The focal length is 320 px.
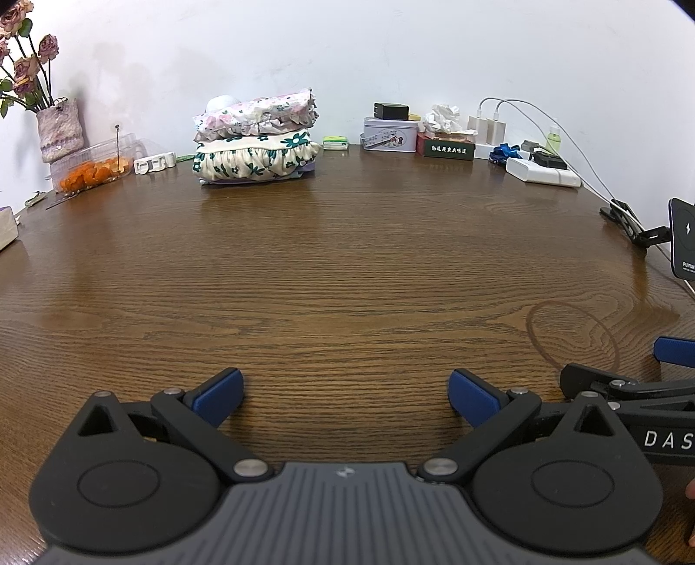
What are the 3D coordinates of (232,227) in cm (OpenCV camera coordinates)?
(-11.8, -6.7, 31.1)

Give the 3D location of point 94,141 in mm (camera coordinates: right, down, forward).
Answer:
(-690, -414, 607)

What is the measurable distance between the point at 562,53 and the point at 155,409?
91.1cm

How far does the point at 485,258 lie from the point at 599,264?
0.467 feet

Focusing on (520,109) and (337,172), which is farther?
(520,109)

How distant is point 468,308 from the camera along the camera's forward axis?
210 millimetres

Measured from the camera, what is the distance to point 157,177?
1.666 ft

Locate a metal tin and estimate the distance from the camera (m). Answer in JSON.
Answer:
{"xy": [391, 134], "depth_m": 0.581}

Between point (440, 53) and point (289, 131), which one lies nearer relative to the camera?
point (289, 131)

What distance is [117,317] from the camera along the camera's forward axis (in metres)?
0.197

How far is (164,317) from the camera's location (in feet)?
0.655

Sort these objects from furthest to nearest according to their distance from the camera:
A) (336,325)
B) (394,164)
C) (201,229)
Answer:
(394,164), (201,229), (336,325)

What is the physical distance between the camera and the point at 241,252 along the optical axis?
26.9 centimetres

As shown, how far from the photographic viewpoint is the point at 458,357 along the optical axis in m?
0.175

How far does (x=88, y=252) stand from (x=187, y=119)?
49.6 centimetres

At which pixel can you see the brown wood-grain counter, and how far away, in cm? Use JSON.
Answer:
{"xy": [347, 270], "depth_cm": 24.6}

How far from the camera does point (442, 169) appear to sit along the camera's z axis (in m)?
0.500

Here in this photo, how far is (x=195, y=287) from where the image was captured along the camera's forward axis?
0.747 feet

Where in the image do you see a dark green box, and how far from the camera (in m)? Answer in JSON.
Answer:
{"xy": [447, 147], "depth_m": 0.561}

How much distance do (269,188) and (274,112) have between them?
0.104 metres
